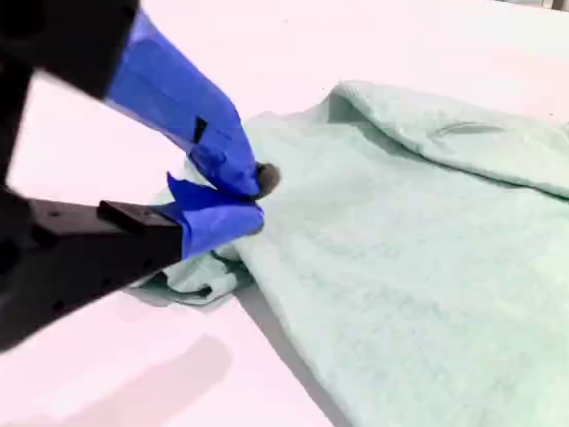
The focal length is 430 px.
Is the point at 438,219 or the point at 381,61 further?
the point at 381,61

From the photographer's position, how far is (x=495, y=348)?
0.128 metres

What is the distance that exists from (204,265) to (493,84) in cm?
28.4

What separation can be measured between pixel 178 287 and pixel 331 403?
67 millimetres

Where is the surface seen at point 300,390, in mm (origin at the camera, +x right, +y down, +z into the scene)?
(5, 56, 125)

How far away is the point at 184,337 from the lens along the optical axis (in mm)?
144

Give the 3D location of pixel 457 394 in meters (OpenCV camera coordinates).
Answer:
(0.047, 0.054, 0.118)

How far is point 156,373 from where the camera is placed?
13.4 cm

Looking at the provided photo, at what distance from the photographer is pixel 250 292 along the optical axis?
15.9 centimetres

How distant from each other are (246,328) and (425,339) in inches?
2.24

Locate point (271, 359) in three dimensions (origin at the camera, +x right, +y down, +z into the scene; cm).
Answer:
(-0.4, 4.9, 13.5)

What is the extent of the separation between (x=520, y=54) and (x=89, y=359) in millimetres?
424

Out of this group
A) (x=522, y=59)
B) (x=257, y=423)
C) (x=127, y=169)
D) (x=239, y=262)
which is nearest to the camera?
(x=257, y=423)

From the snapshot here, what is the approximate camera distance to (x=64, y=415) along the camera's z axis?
0.125 metres

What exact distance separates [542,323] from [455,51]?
35.3 centimetres

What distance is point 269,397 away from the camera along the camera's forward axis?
0.124m

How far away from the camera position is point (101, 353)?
0.464 ft

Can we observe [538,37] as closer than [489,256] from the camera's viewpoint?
No

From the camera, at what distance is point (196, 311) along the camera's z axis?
0.502ft

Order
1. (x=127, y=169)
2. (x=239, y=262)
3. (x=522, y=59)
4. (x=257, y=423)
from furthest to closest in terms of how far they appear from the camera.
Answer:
1. (x=522, y=59)
2. (x=127, y=169)
3. (x=239, y=262)
4. (x=257, y=423)

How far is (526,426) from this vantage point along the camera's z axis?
110 mm

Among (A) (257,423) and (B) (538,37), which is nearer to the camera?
(A) (257,423)
